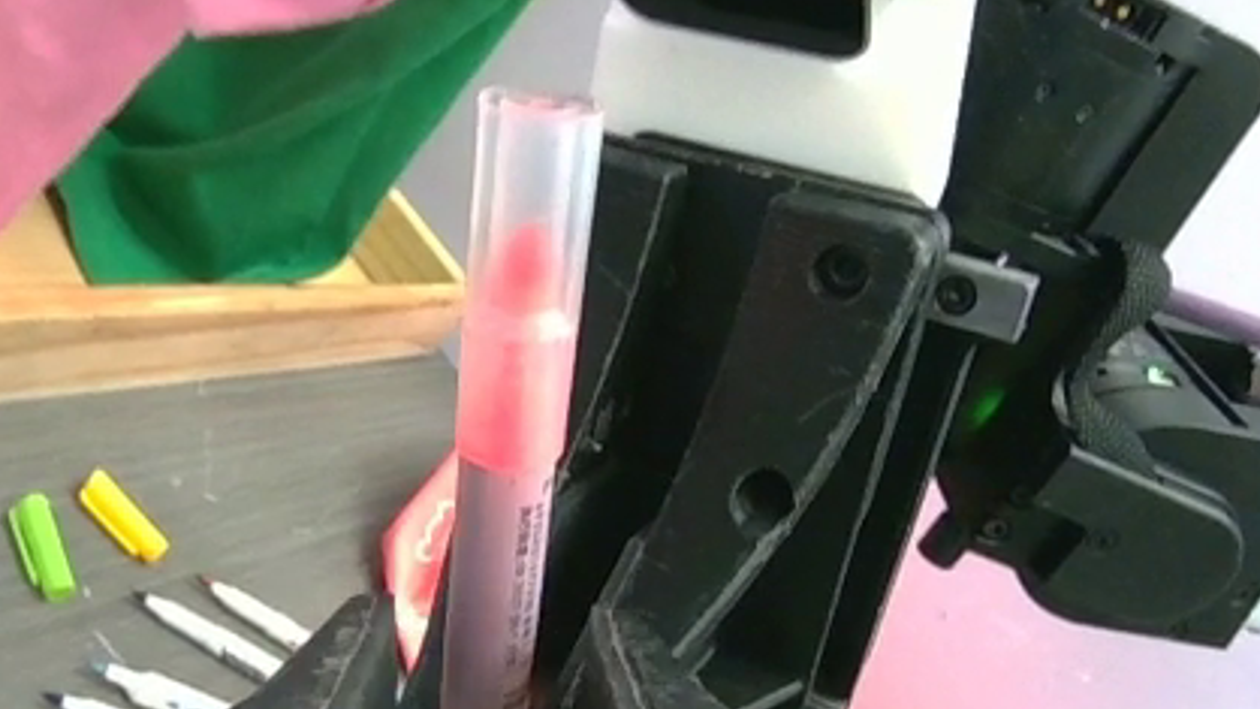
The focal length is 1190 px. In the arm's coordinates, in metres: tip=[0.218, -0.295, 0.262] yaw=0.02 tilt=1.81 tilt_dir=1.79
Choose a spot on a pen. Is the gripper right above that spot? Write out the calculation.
Pen: at (218, 641)
Spot straight below the gripper: (486, 627)
Offset right in the picture ≈ 0.051 m (measured parallel to the ground, though from here the point appears left of the landing spot)
Offset up in the picture ≈ 0.241 m
Picture right, in the arm's axes = (cos(yaw), sin(yaw)) = (cos(0.02), sin(0.02)) = (1.000, 0.020)
Picture up, in the arm's axes = (-sin(yaw), cos(yaw)) = (-0.020, 1.000)
Move = offset right × picture right + offset up × picture up = 0.051 × (1.000, 0.020) + 0.241 × (-0.020, 1.000) = (0.046, 0.242) m
Target = tip + move = (0.218, -0.295) + (0.046, 0.242) = (0.264, -0.053) m
Length of the move = √(0.046² + 0.242²) = 0.246 m
Lined up (within 0.02 m)? 0.246 ≥ 0.02, so no
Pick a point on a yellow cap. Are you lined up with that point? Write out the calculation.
Yellow cap: at (103, 502)
Spot straight below the gripper: (486, 627)
Offset right in the picture ≈ -0.013 m
Offset up in the picture ≈ 0.272 m
Picture right, in the arm's axes = (cos(yaw), sin(yaw)) = (cos(0.02), sin(0.02)) = (1.000, 0.020)
Picture up, in the arm's axes = (-sin(yaw), cos(yaw)) = (-0.020, 1.000)
Move = offset right × picture right + offset up × picture up = -0.013 × (1.000, 0.020) + 0.272 × (-0.020, 1.000) = (-0.018, 0.272) m
Target = tip + move = (0.218, -0.295) + (-0.018, 0.272) = (0.200, -0.023) m
Length of the move = √((-0.018)² + 0.272²) = 0.273 m
Lined up (within 0.02 m)? 0.273 ≥ 0.02, so no
